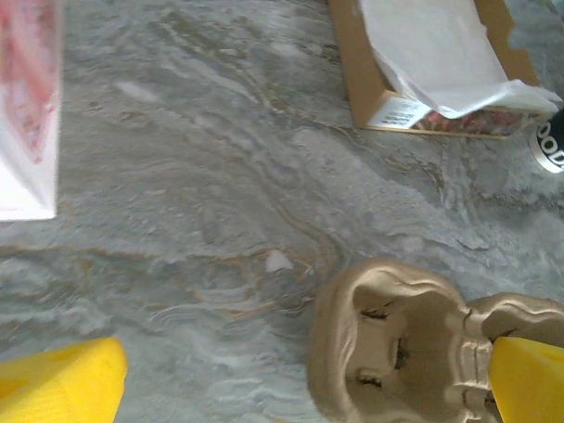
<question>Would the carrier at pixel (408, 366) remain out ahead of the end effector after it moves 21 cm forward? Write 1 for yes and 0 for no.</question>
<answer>0</answer>
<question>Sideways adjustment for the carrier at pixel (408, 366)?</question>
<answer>Roughly 7.3 cm right.</answer>
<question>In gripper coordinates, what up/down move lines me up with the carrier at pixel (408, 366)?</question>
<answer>Shift 13.1 cm down.</answer>
